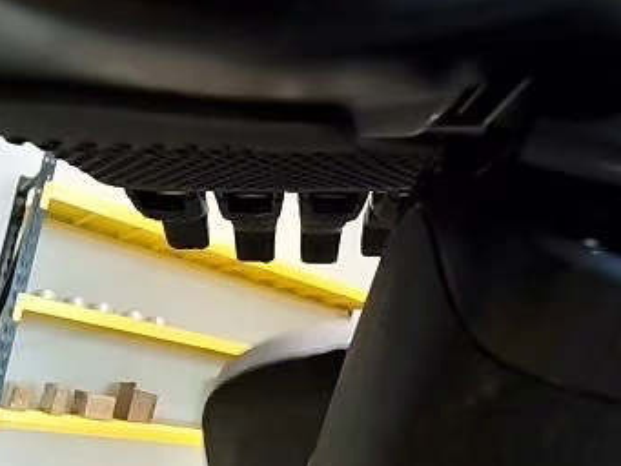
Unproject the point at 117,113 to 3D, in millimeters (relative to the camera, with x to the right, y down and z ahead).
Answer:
(-22, -13, 64)

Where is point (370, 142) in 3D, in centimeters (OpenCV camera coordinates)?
(0.7, -1.1, 6.9)

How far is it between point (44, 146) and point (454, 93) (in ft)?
0.163

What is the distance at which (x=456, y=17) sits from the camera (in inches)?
2.18

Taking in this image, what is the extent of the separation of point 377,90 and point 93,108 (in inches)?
1.24

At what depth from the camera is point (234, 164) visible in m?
0.080

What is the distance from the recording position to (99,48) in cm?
5.8

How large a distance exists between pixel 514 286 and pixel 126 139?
0.160ft

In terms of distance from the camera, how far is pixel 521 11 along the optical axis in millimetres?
54

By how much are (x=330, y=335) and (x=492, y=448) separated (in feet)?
0.267

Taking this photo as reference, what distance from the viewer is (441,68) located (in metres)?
0.060

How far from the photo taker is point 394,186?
0.265 ft

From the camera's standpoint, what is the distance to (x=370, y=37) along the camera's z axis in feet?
0.189

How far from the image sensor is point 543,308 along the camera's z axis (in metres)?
0.060

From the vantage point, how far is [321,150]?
2.80 inches

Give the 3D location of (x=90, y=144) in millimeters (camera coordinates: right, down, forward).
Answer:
(-28, -11, 71)

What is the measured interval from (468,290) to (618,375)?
0.018 meters
